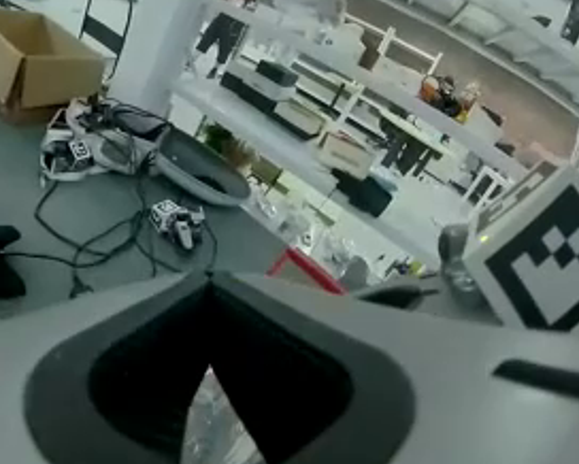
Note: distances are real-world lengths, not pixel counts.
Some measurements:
[INFO] the spot at (262, 7) / the spot at (24, 103) distance: 1043mm
[INFO] the spot at (426, 86) camera depth: 1064mm
[INFO] 3D distance between the spot at (311, 241) and the spot at (216, 145): 697mm
[INFO] nearer the camera, the spot at (262, 7) or the spot at (216, 145): the spot at (262, 7)
[INFO] Distance (the spot at (45, 201), the spot at (426, 86)): 1332mm
[INFO] farther object (the spot at (311, 241) | the spot at (24, 103)): the spot at (311, 241)
